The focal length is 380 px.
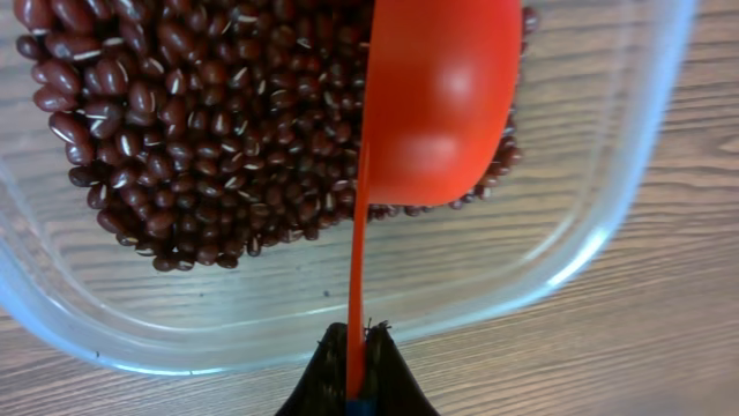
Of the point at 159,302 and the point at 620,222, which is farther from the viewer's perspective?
the point at 620,222

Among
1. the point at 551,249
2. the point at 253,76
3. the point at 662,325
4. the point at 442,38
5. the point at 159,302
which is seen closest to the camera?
the point at 442,38

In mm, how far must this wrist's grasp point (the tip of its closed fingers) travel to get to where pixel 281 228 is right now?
54

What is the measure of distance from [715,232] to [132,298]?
344mm

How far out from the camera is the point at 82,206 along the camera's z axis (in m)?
0.147

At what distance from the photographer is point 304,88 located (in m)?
0.112

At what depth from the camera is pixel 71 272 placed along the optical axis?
0.159 metres

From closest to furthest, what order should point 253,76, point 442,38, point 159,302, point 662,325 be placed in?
point 442,38 → point 253,76 → point 159,302 → point 662,325

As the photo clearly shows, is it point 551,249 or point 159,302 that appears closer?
point 159,302

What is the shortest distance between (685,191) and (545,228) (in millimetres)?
91

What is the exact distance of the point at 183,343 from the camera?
7.48 inches

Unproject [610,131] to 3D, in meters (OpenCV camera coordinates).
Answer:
(0.122, -0.038, 0.186)

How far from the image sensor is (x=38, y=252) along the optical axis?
0.152m

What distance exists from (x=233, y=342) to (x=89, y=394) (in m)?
0.078

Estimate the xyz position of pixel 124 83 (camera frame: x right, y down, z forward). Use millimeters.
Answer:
(-59, -30, 91)

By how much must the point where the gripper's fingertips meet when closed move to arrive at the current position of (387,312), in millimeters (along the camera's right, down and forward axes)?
(12, 25, 116)

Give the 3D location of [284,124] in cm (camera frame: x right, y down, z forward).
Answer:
(-2.5, -2.5, 11.5)

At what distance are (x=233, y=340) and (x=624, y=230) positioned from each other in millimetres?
232

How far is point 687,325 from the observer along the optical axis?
289 millimetres

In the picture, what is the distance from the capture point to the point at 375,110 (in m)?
0.091

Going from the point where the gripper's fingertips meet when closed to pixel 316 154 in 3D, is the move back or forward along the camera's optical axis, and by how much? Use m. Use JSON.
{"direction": "forward", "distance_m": 0.028}

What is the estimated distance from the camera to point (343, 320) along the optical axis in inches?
8.11

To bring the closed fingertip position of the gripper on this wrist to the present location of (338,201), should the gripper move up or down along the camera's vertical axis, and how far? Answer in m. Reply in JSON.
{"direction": "up", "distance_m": 0.037}

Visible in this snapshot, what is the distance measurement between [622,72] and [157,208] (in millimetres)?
200

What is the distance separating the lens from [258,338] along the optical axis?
0.199 m

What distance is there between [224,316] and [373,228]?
0.285 feet

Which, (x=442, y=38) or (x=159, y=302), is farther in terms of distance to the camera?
(x=159, y=302)
